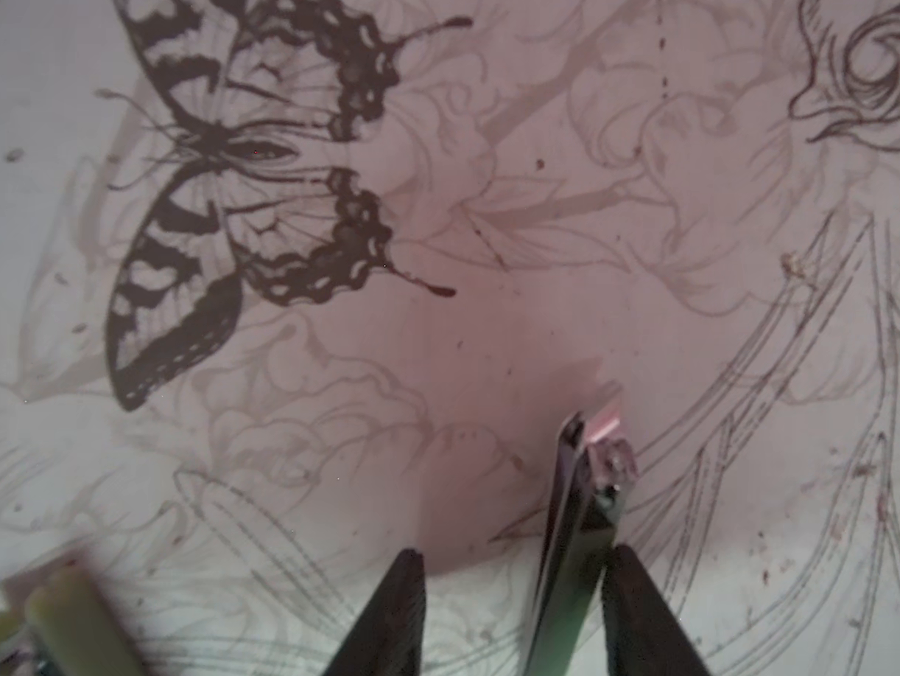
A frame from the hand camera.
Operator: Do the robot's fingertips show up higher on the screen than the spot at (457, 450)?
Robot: No
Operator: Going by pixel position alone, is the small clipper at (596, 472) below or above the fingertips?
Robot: Above
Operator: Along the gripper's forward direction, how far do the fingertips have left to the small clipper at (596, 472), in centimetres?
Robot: 0.6 cm
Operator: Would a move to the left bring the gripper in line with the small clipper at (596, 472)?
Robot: No
